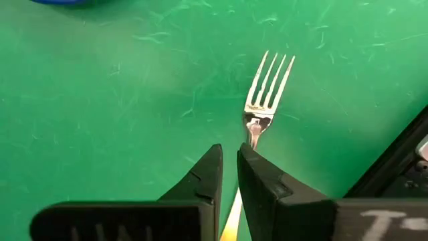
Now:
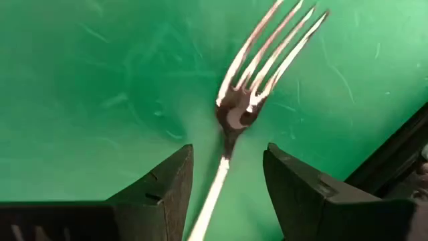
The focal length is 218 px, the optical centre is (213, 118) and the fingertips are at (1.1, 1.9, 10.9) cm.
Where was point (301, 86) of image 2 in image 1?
[301, 103]
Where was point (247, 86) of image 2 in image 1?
[261, 104]
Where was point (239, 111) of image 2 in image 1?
[258, 119]
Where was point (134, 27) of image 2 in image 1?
[198, 73]
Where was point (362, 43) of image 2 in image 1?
[341, 72]
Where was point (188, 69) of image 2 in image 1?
[226, 94]
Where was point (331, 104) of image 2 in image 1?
[328, 115]
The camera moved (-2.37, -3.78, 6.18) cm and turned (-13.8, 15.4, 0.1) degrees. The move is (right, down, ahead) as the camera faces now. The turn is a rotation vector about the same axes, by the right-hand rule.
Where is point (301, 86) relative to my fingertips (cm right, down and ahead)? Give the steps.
Match in image 1: (301, 103)
Lens distortion: small
Corrected for the turn = (301, 103) rotated by (13.8, -15.4, -0.1) degrees = (240, 51)
Disparity in x = 240 - 301 = -61 px
Pixels from centre = 240 - 213 = 27 px
Depth = (focal length * move right - pixels from centre * move ahead) / disparity = (218 * (-2.37) - 27 * 6.18) / (-61) = (-516.66 - 166.86) / (-61) = -683.52 / (-61) = 11.2 cm
Right of the camera = (x - centre x) * depth / focal length = (301 - 213) * 11.2 / 218 = 4.5 cm
Down from the camera = (y - centre y) * depth / focal length = (86 - 118) * 11.2 / 218 = -1.6 cm
Offset = (right, down, depth) - fingertips = (4.5, -1.6, 11.2) - (1.1, 1.9, 10.9) = (3.4, -3.5, 0.3) cm
Would closing now pinch that exact spot? no
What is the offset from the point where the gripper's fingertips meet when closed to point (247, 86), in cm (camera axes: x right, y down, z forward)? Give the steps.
Match in image 1: (261, 104)
Lens distortion: small
Corrected for the turn = (261, 104) rotated by (13.8, -15.4, -0.1) degrees = (202, 50)
Disparity in x = 202 - 247 = -45 px
Pixels from centre = 202 - 213 = -11 px
Depth = (focal length * move right - pixels from centre * move ahead) / disparity = (218 * (-2.37) - (-11) * 6.18) / (-45) = (-516.66 - (-67.98)) / (-45) = -448.68 / (-45) = 10.0 cm
Right of the camera = (x - centre x) * depth / focal length = (247 - 213) * 10.0 / 218 = 1.6 cm
Down from the camera = (y - centre y) * depth / focal length = (86 - 118) * 10.0 / 218 = -1.5 cm
Offset = (right, down, depth) - fingertips = (1.6, -1.5, 10.0) - (1.1, 1.9, 10.9) = (0.5, -3.4, -0.9) cm
Would closing now pinch that exact spot? no
